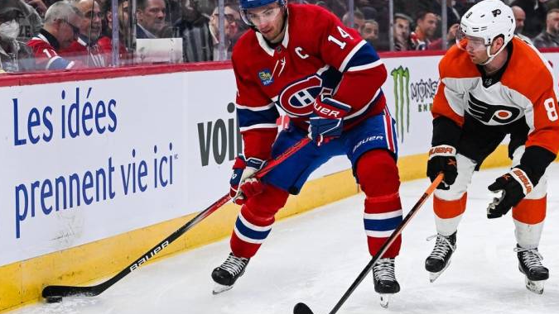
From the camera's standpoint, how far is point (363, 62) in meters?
7.22

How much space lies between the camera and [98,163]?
8.61 metres

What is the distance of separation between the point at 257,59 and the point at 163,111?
2.35 meters

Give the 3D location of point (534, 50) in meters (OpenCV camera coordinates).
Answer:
(0.99, -0.41, 7.50)

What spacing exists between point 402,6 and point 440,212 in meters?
7.22

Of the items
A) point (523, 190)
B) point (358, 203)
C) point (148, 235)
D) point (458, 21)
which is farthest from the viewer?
point (458, 21)

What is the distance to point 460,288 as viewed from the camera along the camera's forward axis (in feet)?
26.2

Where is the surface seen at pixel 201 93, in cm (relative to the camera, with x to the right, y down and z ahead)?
(-41, -34, 1036)

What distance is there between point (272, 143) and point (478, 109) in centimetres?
86

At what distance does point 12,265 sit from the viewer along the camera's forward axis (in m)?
7.60

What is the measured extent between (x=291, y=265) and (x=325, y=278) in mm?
594

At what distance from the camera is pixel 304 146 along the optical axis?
757 centimetres

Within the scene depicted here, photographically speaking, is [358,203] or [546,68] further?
[358,203]

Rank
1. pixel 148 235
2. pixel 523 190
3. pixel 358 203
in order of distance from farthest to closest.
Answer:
pixel 358 203
pixel 148 235
pixel 523 190

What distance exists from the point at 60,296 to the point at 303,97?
1.27 metres

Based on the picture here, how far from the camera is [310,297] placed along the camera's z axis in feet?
25.8

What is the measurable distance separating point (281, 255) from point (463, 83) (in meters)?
2.23

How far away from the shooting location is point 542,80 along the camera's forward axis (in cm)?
728

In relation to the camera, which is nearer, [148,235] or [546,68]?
[546,68]

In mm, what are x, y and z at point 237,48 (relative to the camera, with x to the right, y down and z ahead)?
(-164, -422, 7541)

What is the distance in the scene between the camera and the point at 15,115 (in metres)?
7.58

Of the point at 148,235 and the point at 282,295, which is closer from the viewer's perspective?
the point at 282,295

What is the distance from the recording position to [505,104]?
24.7ft
